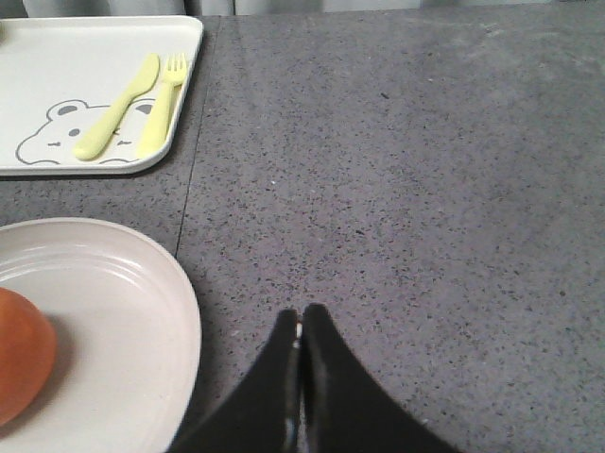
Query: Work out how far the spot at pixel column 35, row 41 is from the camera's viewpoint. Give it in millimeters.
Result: 523 mm.
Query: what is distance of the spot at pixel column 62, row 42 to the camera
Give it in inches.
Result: 20.4 in.
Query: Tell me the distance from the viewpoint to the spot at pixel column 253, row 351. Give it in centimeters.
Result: 26.3 cm.
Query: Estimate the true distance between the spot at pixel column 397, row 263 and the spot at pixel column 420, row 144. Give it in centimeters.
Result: 13.2 cm.
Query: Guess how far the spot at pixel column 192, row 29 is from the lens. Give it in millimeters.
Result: 532 mm.
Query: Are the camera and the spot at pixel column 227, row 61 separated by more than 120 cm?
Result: No.
